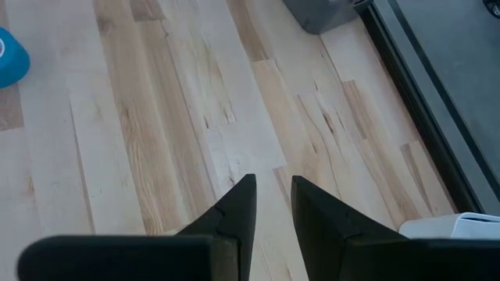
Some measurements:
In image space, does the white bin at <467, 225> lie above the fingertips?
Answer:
No.
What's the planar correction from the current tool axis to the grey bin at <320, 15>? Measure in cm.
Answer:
It's 8.7 cm to the right and 9.6 cm up in the gripper's frame.
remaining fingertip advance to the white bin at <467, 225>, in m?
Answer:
0.144 m.
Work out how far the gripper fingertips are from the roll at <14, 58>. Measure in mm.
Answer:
Around 310 mm to the roll at <14, 58>.
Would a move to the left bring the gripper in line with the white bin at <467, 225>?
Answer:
No.
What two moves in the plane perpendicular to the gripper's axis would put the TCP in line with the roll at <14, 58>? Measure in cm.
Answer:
The alignment correction needed for the roll at <14, 58> in the gripper's frame is 25.2 cm to the left and 4.4 cm up.
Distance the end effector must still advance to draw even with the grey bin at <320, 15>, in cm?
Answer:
Around 29.9 cm to go.
